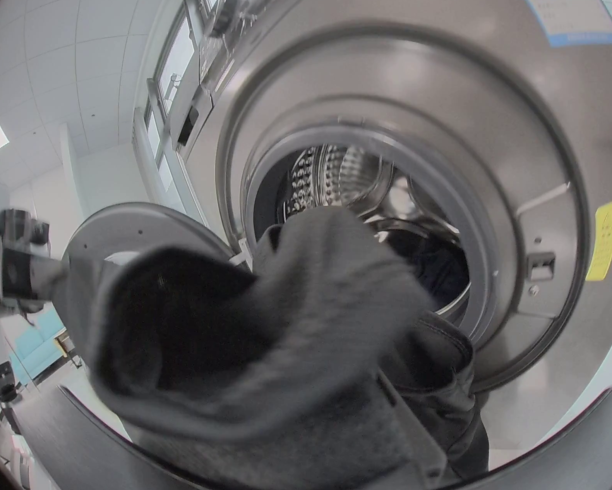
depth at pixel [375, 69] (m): 0.101
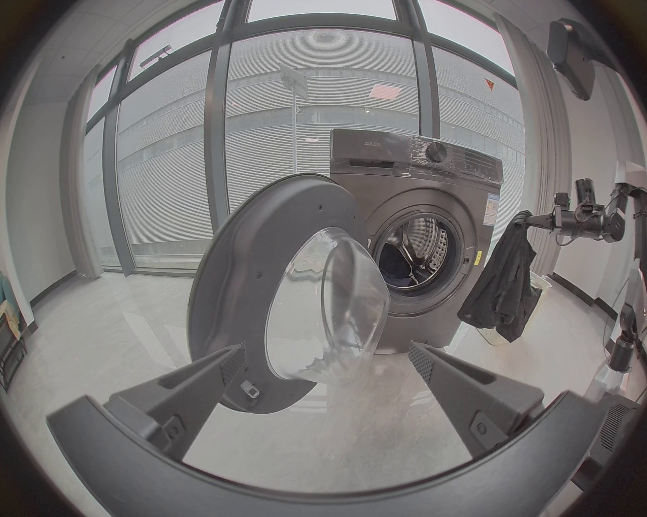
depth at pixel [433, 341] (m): 0.659
